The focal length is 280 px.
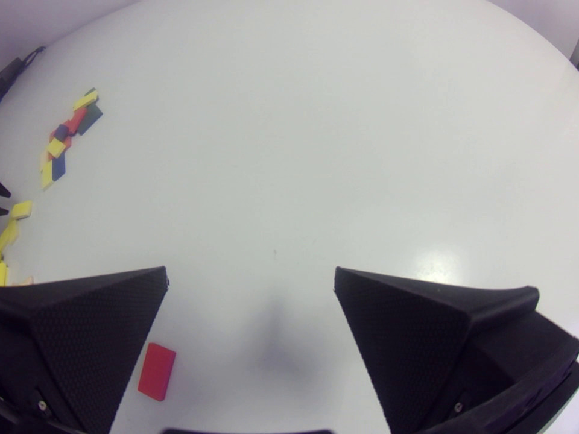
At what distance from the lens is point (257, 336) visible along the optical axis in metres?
0.168

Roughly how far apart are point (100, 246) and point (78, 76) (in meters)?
0.384

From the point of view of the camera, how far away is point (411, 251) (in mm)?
178

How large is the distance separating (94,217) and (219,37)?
279 millimetres

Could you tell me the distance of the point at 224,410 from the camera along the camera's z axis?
14.8 cm

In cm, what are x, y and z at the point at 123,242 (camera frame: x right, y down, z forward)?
(-13.9, 2.3, 20.4)

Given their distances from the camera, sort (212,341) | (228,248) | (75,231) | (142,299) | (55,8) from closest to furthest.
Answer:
(142,299) → (212,341) → (228,248) → (75,231) → (55,8)

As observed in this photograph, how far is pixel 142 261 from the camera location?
0.196 metres

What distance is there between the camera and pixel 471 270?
0.545ft

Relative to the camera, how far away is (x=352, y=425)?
0.450 feet

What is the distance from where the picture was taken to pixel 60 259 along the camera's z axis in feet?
0.670

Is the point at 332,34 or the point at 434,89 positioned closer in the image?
the point at 434,89

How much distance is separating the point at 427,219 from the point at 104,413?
21.1 centimetres

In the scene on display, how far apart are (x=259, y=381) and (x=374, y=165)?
0.176m

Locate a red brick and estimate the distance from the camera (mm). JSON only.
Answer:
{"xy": [157, 371], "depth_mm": 156}

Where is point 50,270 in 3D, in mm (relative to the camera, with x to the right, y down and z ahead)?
(-241, 60, 201)

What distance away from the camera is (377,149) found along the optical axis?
0.211m

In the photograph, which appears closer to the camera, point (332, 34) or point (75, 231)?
point (75, 231)
